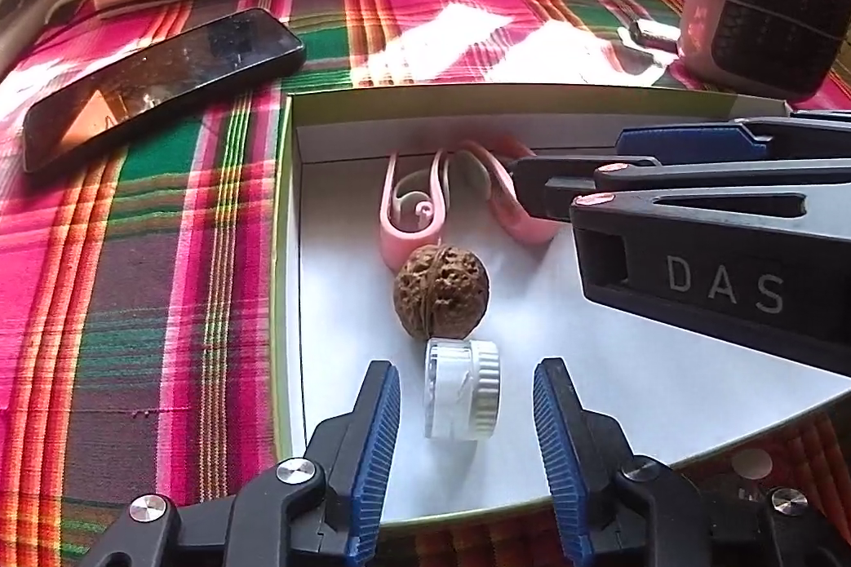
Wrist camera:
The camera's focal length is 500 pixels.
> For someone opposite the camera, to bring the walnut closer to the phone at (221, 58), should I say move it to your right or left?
right
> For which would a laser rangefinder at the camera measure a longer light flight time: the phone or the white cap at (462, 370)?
the phone
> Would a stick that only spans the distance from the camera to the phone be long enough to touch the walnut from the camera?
yes
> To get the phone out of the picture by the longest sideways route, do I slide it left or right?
right
